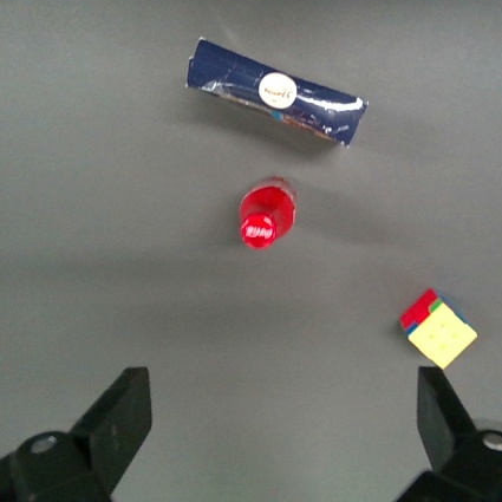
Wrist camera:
If a robot asked for the rightmost of the bottle @ (267, 207) and the colourful cube @ (439, 333) picked the bottle @ (267, 207), did it make a mistake? yes
If the bottle @ (267, 207) tows the colourful cube @ (439, 333) behind it, which way is the pair heading in the image, right or left? left
